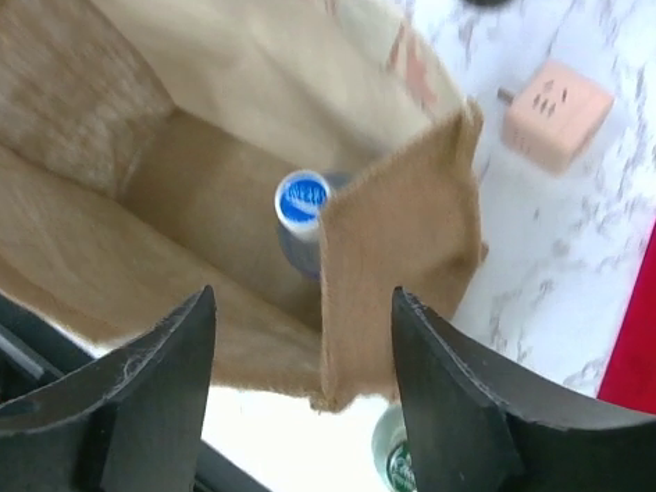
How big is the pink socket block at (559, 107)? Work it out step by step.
Real size ≈ 6.9 cm
Edges: (529, 157), (579, 76)
Size in pixels = √((579 − 529)² + (157 − 76)²) = 95 px
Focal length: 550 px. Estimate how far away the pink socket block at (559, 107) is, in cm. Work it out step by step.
Distance from the camera = focal length × real size ÷ size in pixels = 550 × 6.9 ÷ 95 = 39.9 cm
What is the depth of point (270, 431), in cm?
45.1
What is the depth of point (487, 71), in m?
0.47
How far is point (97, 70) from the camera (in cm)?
43.2
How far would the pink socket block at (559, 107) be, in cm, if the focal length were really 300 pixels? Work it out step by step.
Distance from the camera = focal length × real size ÷ size in pixels = 300 × 6.9 ÷ 95 = 21.8 cm
